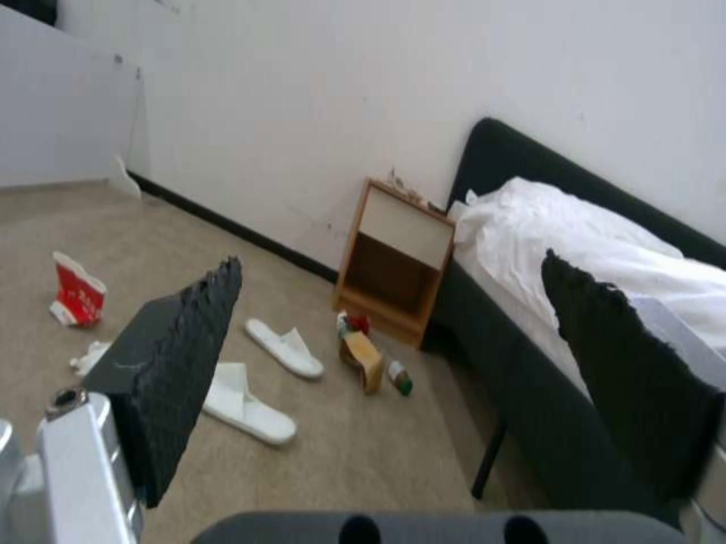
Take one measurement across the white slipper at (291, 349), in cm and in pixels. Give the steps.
Real size ≈ 25.1 cm
Opposite edges: (260, 320), (320, 376)
Size in pixels = √((320 - 260)² + (376 - 320)²) = 82 px
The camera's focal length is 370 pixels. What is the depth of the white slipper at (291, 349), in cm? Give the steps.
Distance from the camera = focal length · real size / size in pixels = 370 · 25.1 / 82 = 113.3 cm
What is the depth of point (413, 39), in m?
1.67
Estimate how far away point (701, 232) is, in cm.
185.9
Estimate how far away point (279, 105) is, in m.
1.71
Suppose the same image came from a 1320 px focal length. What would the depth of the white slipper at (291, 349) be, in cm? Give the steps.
Distance from the camera = focal length · real size / size in pixels = 1320 · 25.1 / 82 = 404.0 cm
